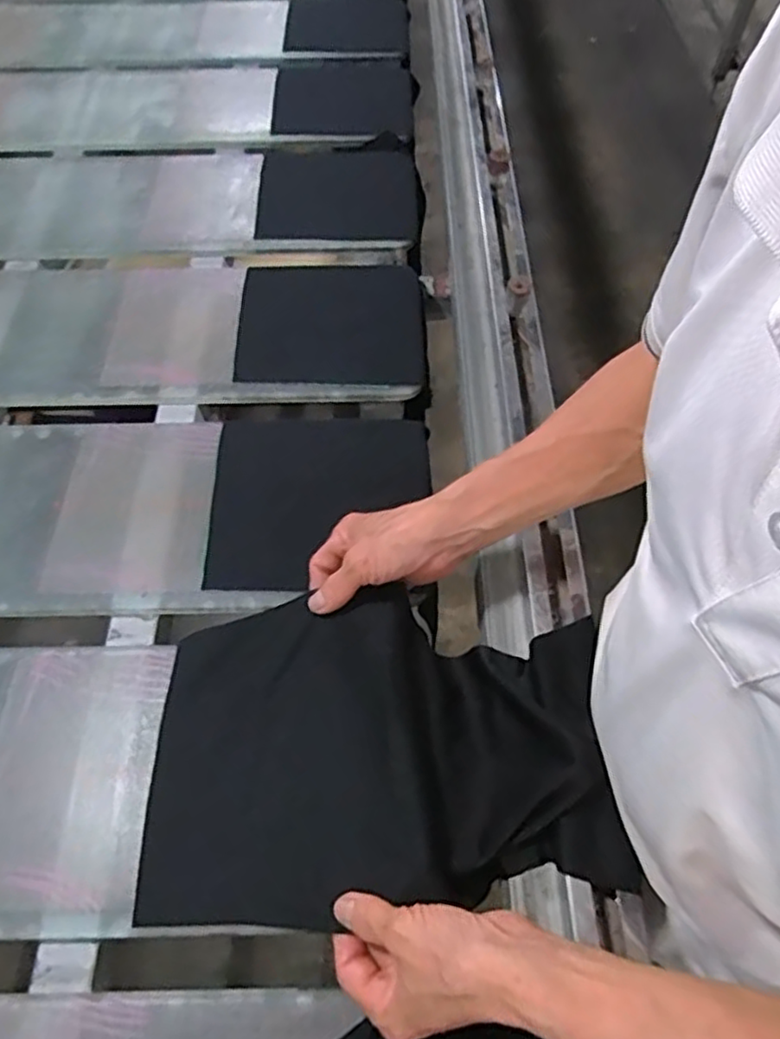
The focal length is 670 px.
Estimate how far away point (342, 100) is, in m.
0.927
